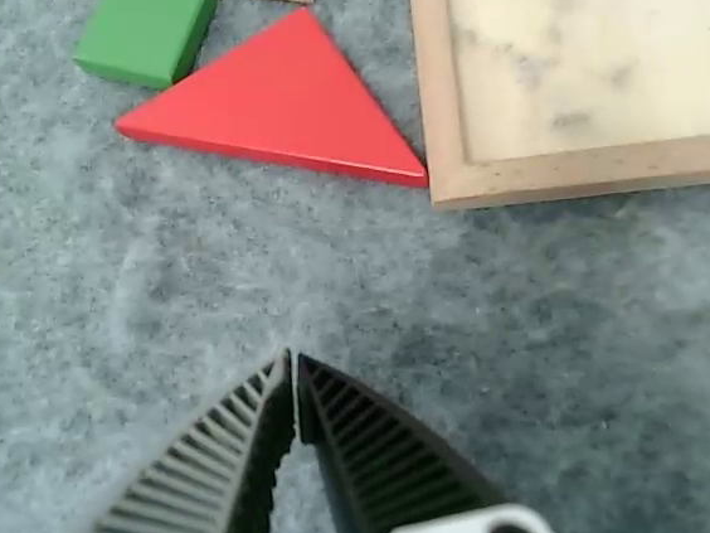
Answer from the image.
* **pixel column 414, row 17 camera depth:** 165 millimeters
* **pixel column 350, row 158 z-depth:** 155 millimeters
* **distance camera to pixel column 698, row 436:** 133 millimeters
